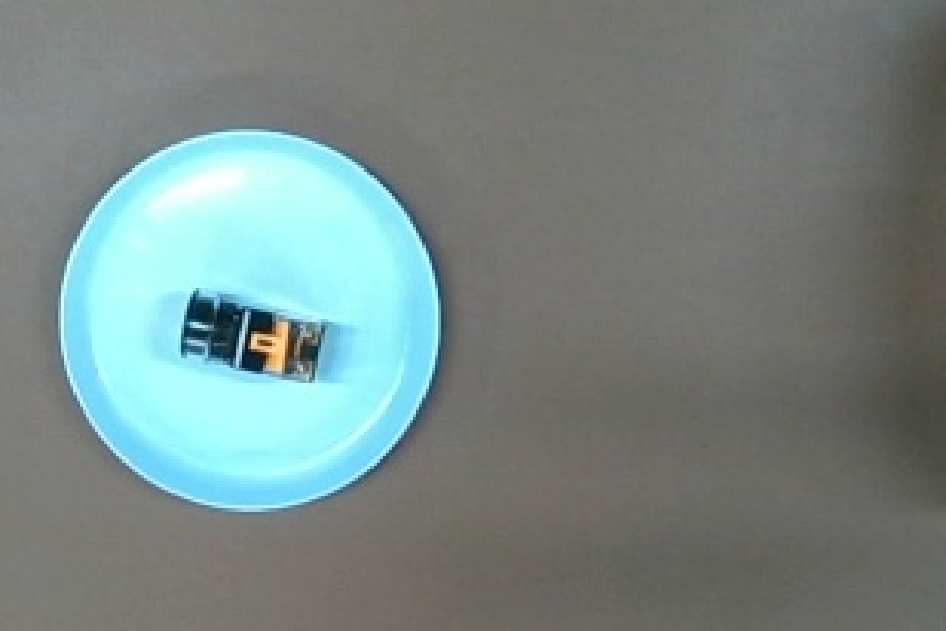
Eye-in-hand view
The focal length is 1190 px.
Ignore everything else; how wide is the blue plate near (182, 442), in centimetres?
18.7 centimetres

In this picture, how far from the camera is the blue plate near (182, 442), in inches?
23.8 inches

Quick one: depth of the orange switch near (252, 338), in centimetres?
56.1 centimetres

